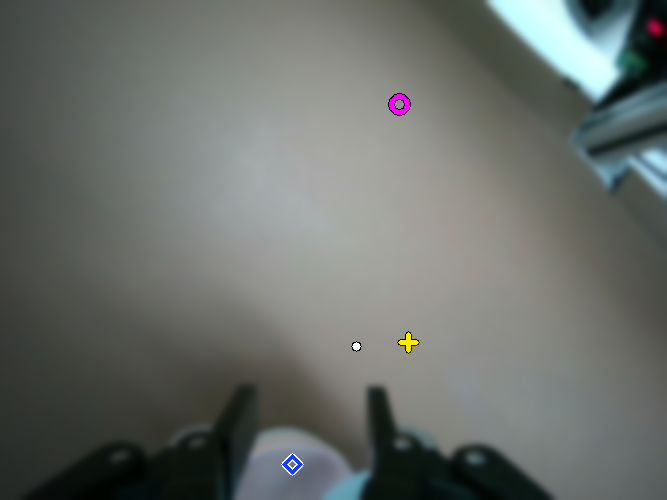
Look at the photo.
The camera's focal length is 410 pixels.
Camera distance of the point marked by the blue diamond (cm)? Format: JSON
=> {"result_cm": 30.7}
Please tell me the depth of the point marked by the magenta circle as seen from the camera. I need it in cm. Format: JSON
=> {"result_cm": 36.9}
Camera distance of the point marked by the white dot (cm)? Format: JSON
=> {"result_cm": 35.7}
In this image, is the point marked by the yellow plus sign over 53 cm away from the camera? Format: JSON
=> {"result": false}
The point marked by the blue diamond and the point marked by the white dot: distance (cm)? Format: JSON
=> {"result_cm": 10.7}
